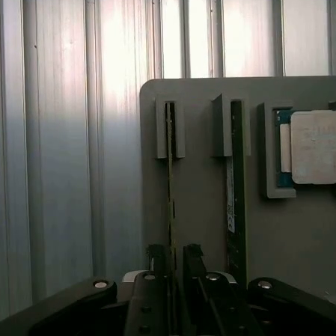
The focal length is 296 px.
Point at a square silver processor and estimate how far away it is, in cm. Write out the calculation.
Location: (322, 147)
Endpoints: (324, 110), (324, 184)
Size in pixels = 184 - 110 = 74 px
Physical size ~ 4.3 cm
Depth = focal length * physical size / size in pixels = 296 * 4.3 / 74 = 17.2 cm
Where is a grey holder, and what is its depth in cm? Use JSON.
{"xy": [312, 232], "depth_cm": 18.4}
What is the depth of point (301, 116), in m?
0.170
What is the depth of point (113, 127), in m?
0.187
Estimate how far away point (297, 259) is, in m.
0.184
